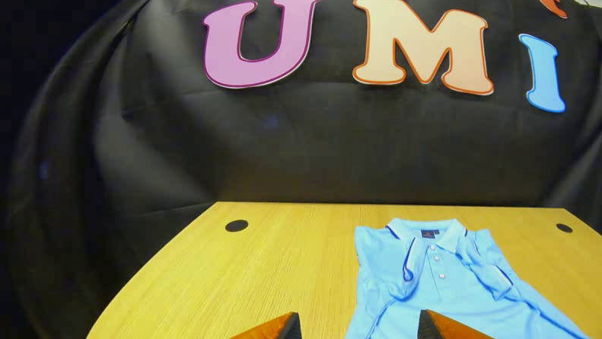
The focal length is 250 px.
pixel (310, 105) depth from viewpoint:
51.5 centimeters
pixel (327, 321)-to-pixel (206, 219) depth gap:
30.8 centimeters
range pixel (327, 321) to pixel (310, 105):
45.5 centimeters
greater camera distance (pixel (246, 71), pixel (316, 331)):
pixel (246, 71)
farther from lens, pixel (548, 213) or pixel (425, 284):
pixel (548, 213)
